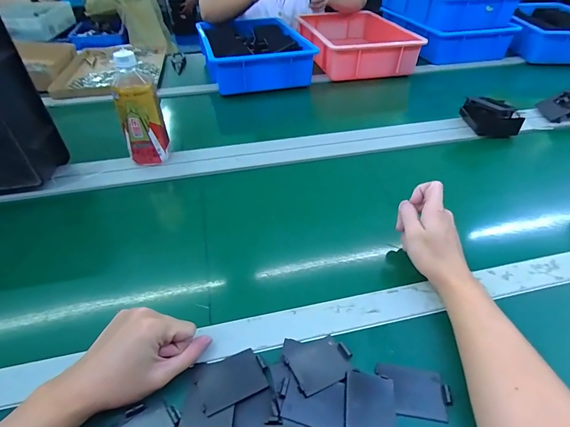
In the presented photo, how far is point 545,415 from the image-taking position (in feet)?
0.81

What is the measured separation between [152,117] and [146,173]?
4.37 inches

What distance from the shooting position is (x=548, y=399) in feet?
0.83

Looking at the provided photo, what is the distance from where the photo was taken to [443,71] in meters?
1.07

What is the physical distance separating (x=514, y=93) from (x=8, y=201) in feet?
4.64

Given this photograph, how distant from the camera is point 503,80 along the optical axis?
3.667 ft

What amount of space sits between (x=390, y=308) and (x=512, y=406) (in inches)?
5.53

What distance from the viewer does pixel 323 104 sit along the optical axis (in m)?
0.94

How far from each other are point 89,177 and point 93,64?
708mm

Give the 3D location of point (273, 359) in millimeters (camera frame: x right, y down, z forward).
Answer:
(-11, 145, 332)

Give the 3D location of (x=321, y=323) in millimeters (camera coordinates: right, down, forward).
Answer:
(40, 122, 371)

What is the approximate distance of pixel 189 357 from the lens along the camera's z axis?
324mm

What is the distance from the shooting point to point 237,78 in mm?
833

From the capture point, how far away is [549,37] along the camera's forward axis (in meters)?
1.02

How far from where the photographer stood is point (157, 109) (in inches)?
22.72

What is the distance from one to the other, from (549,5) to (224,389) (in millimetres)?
1715

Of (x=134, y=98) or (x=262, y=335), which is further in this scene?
(x=134, y=98)

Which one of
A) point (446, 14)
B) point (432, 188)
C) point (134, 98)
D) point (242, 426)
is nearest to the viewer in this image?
point (242, 426)

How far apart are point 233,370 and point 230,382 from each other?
0.01 meters

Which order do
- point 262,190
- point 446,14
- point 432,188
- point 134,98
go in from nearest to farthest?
1. point 432,188
2. point 134,98
3. point 262,190
4. point 446,14

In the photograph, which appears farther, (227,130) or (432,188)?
(227,130)

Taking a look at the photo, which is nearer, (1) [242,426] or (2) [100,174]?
(1) [242,426]

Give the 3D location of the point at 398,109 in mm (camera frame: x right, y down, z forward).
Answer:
(346, -317, 1023)
